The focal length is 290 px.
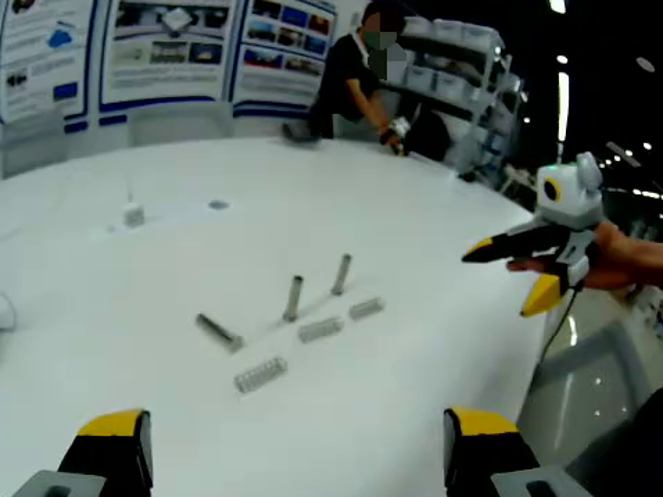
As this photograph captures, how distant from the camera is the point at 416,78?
234.1cm

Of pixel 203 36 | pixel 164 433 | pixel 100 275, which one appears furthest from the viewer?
pixel 203 36

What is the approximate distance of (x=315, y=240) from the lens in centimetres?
50.0

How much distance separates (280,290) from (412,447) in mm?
243

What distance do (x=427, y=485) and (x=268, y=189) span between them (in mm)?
626

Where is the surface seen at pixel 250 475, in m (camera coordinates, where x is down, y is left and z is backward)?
(0.172, 0.057, -0.169)

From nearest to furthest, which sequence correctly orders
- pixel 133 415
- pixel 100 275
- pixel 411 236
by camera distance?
pixel 133 415
pixel 100 275
pixel 411 236

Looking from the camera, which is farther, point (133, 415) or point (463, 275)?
point (463, 275)

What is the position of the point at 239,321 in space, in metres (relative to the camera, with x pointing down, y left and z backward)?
(0.080, 0.101, -0.306)

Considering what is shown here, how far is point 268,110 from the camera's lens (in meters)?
2.341

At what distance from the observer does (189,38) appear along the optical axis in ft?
4.950

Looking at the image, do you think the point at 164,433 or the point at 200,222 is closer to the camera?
the point at 164,433

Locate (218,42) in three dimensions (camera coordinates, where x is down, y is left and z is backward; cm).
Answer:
(-156.4, 76.3, -167.9)

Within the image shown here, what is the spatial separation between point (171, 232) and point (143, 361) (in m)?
0.251

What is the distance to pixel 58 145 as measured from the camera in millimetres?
1067

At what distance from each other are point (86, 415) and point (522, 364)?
21.16 inches

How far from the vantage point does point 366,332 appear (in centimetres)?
34.1

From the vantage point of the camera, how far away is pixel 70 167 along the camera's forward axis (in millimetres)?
593

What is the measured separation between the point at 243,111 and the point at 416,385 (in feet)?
7.973

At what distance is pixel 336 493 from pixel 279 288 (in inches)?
10.06

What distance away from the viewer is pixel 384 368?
0.978 feet

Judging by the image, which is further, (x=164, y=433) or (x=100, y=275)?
(x=100, y=275)

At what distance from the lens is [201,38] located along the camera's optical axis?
1.575 metres
